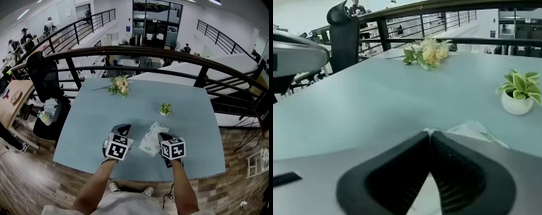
Operator: Please tell me the depth of the small potted plant at (519, 91) as seen from the camera. Answer in a sentence.
Robot: The distance between the lens and the small potted plant at (519, 91) is 21.3cm.
Operator: What is the distance between the camera and the surface at (456, 53)? Answer in a sentence.
Robot: Along the camera's viewing axis, the surface at (456, 53) is 56.9cm out.
Operator: the depth at the surface at (347, 136)? Answer in a sentence.
Robot: Seen from the camera, the surface at (347, 136) lies at a depth of 30.5cm.
